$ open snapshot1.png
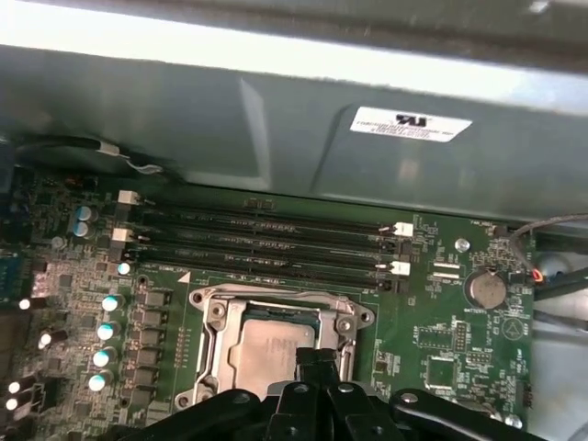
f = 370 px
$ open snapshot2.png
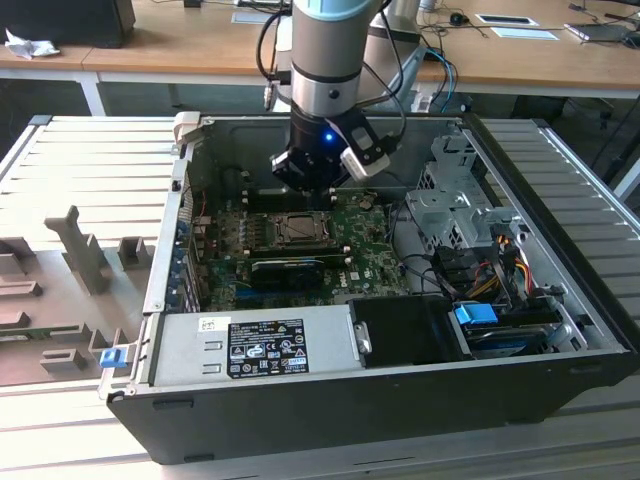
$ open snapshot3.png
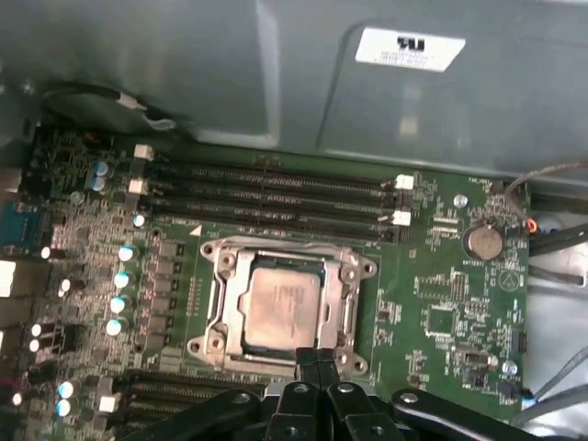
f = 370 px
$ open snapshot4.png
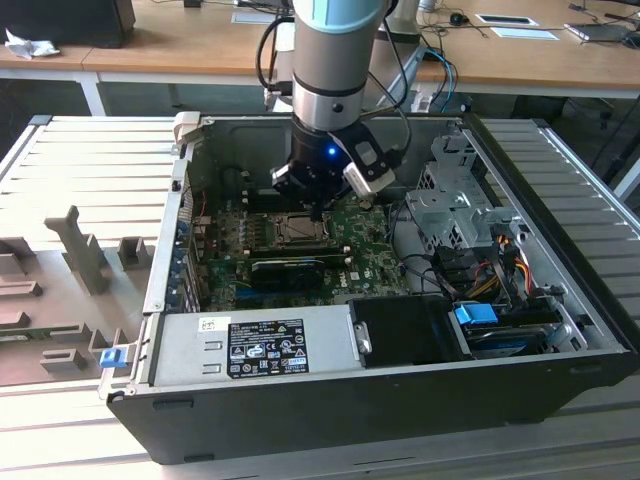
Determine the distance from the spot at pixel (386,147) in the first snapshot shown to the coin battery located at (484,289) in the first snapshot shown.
Roughly 5.0 inches.

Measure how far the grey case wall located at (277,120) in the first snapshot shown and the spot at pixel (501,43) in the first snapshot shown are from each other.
Somewhere around 2.4 inches.

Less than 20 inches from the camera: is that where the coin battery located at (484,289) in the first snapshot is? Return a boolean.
true

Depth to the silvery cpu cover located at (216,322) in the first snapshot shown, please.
7.8 inches or so.

